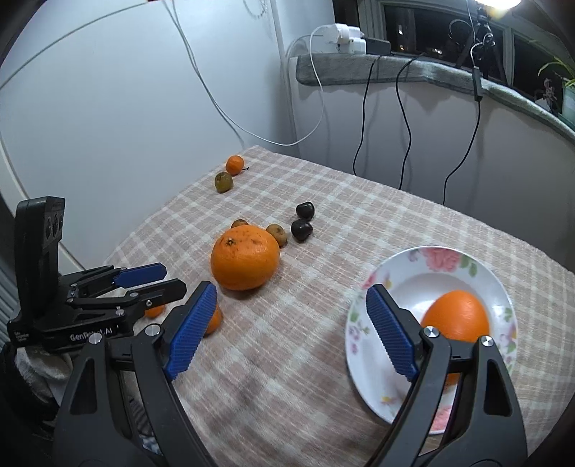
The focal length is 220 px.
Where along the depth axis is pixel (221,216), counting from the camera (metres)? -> I'd estimate 0.329 m.
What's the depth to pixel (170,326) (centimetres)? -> Approximately 7.3 cm.
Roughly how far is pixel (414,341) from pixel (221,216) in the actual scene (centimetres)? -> I'd say 31.0 cm.
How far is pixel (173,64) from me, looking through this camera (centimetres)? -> It's about 27.5 cm away.
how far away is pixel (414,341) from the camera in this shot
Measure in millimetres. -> 65 mm from the camera.
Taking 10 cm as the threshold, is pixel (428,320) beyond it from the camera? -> Yes
